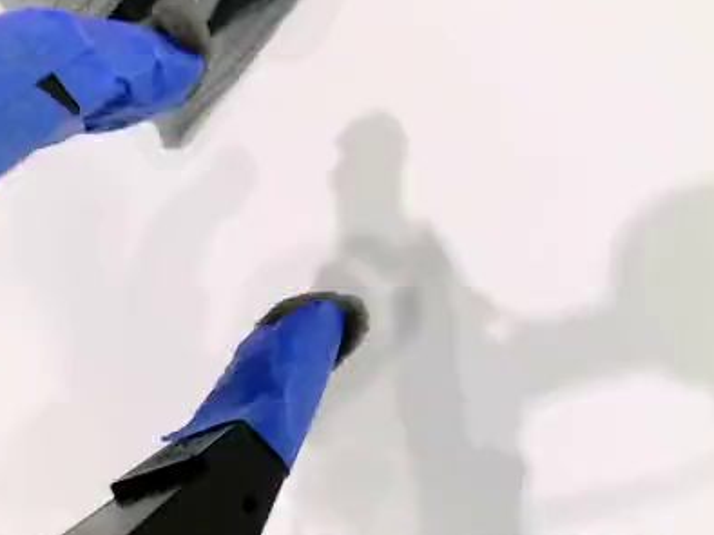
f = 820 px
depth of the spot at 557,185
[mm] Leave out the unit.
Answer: 182
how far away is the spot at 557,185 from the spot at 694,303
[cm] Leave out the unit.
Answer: 3.9
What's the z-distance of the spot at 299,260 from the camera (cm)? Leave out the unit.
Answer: 21.0
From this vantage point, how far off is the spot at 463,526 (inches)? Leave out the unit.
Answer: 8.3
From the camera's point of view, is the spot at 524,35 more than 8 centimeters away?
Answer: yep
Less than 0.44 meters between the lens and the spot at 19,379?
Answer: yep
